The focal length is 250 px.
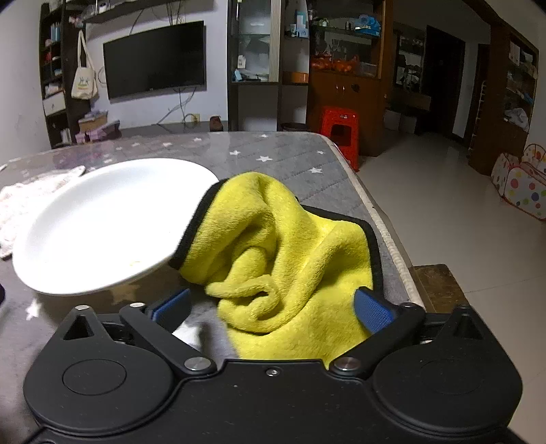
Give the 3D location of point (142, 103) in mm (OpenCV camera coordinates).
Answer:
(-1268, -1188, 2030)

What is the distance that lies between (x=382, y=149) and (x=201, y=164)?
284.7cm

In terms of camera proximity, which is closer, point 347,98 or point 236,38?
point 236,38

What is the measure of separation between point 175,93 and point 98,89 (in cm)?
90.5

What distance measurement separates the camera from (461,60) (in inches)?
114.21

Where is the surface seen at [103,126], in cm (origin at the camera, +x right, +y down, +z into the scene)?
(-166.2, -97.8, 195.8)

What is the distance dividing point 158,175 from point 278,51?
1.734m

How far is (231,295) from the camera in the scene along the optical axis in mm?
143

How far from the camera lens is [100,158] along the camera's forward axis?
1.419ft

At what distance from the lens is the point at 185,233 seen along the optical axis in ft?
0.522

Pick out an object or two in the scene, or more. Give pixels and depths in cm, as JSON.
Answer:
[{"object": "red stool", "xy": [338, 133], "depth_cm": 198.3}, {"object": "crumpled yellow cloth", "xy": [283, 259], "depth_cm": 16.9}]

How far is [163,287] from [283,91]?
2.137 meters

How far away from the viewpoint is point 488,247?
1323mm

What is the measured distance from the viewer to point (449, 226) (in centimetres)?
150.6

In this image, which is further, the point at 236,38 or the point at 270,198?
the point at 236,38

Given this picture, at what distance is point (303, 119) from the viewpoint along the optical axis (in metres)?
2.127

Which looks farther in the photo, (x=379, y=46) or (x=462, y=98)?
(x=462, y=98)

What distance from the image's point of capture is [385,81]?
6.440 feet
